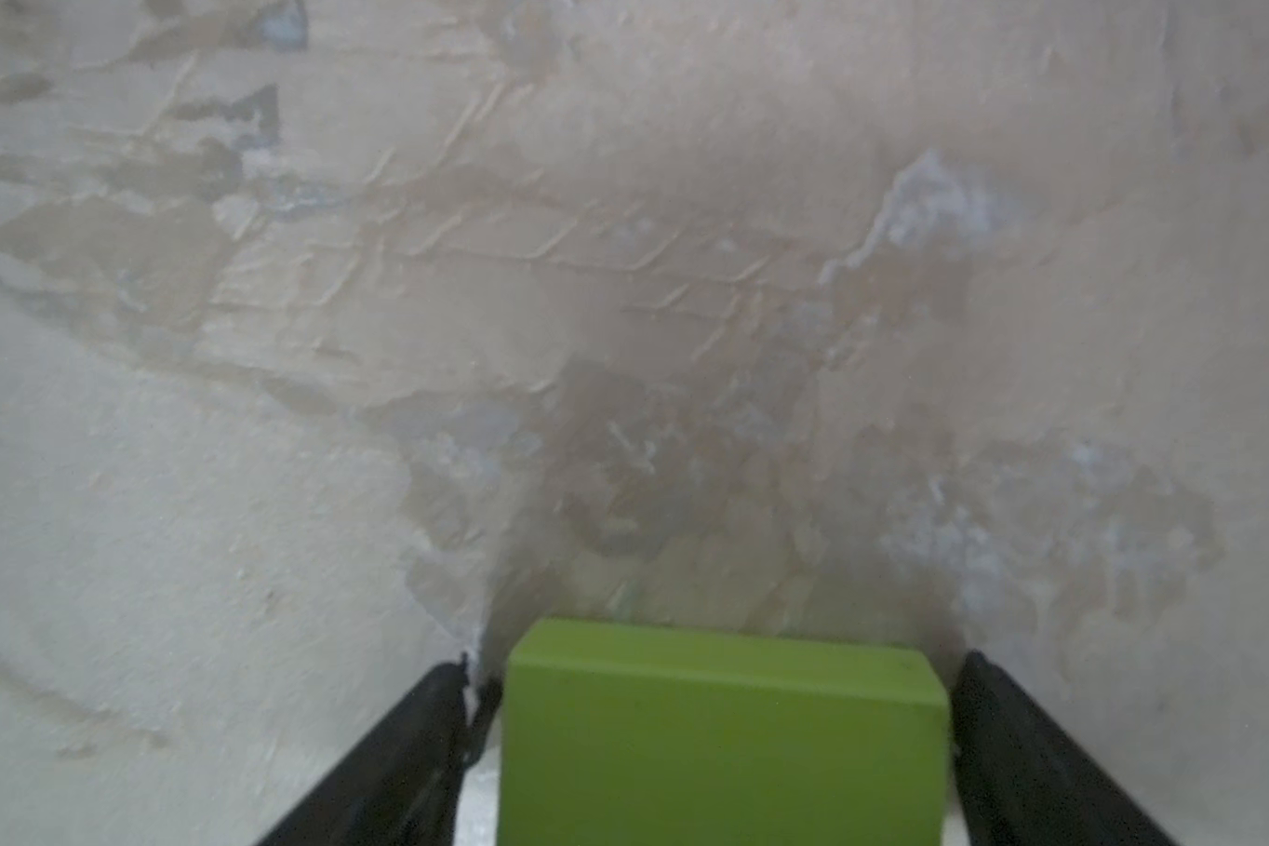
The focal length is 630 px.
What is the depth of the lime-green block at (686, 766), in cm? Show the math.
Physical size ≈ 5.8 cm
Edges: (502, 751), (946, 788)
Size in pixels = √((946 - 502)² + (788 - 751)²) = 446 px
Distance from the camera = focal length · physical size / size in pixels = 630 · 5.8 / 446 = 8.2 cm
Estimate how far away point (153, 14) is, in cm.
10.4
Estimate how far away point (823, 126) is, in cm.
9.9
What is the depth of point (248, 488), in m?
0.102
